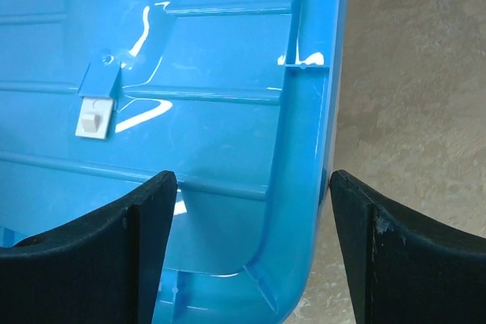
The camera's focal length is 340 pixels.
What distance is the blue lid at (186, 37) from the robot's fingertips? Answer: 74 millimetres.
